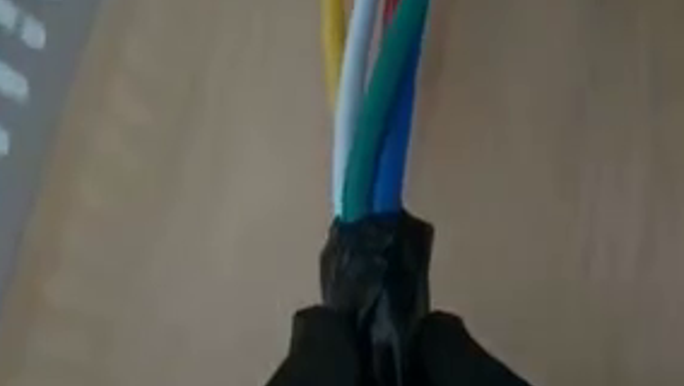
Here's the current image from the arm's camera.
- Quick one: depth of the spot at pixel <201, 189>?
- 7.0 inches
- Camera-to-spot at pixel <600, 242> range?
- 5.6 inches
- Which is nearer in depth, the spot at pixel <367, 326> or the spot at pixel <550, 343>?
- The spot at pixel <367, 326>
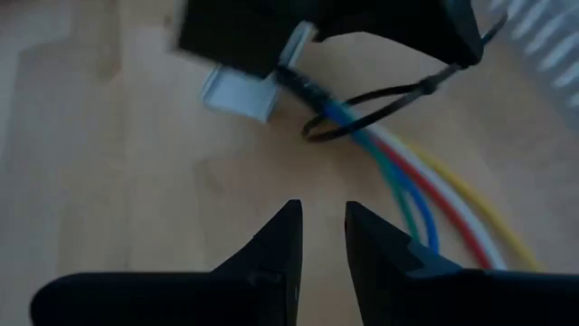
- Quick one: depth of the spot at pixel <256, 23>?
- 3.5 inches
- Camera-to-spot at pixel <337, 159> range?
- 7.5 inches
- Which is nearer in depth, the spot at pixel <103, 48> or the spot at pixel <531, 239>?
- The spot at pixel <531, 239>
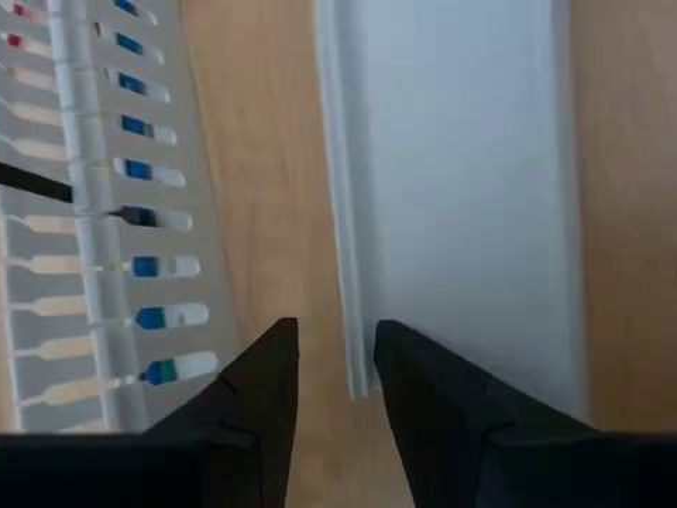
- Quick one: depth of the spot at pixel <368, 402>?
- 4.8 inches
- Camera-to-spot at pixel <213, 239> range?
- 5.8 inches
- Which is nearer in depth, the spot at pixel <594, 51> or the spot at pixel <272, 426>?
- The spot at pixel <272, 426>
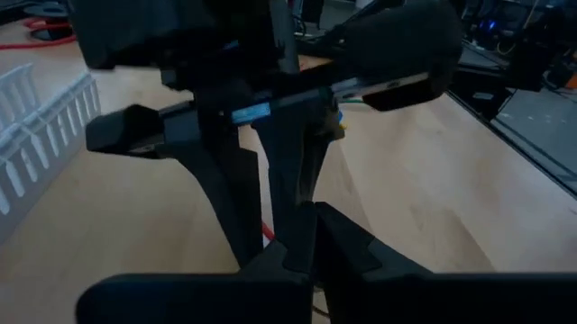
- Quick one: depth of the spot at pixel <425, 125>?
- 15.2 inches
- Camera-to-spot at pixel <468, 110> range?
- 18.3 inches
- Which is nearer in depth, the spot at pixel <248, 164> or the spot at pixel <411, 220>?
- The spot at pixel <248, 164>
